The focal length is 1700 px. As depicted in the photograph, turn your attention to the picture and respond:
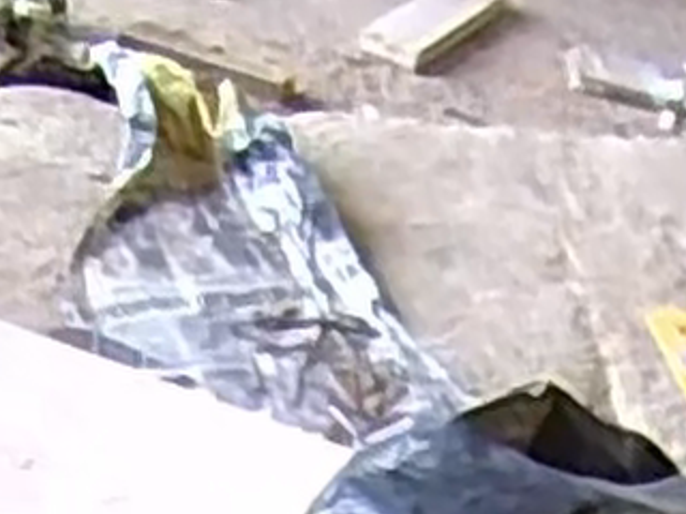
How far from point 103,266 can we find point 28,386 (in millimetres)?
135

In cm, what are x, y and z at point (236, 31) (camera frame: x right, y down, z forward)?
(-8.2, -17.4, 131.0)

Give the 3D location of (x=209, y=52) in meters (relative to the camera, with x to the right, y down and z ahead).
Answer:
(-0.100, -0.154, 1.273)

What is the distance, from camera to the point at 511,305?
1.04 metres

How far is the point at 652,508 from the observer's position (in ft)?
2.37

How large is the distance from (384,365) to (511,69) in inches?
17.26

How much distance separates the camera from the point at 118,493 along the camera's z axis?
0.79 metres

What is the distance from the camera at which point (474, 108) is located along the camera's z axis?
1.28 m

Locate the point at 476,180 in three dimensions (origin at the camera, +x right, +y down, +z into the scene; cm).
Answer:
(8.5, -5.0, 113.2)

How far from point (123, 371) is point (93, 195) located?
0.16 metres

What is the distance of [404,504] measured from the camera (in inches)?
29.25

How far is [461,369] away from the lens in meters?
0.97

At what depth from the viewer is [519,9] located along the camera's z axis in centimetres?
142.1

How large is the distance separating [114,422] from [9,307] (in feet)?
0.41

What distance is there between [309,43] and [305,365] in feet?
1.37

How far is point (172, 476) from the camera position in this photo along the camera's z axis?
2.690 feet

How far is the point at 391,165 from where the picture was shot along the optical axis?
113.5cm

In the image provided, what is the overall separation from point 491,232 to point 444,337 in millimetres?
118
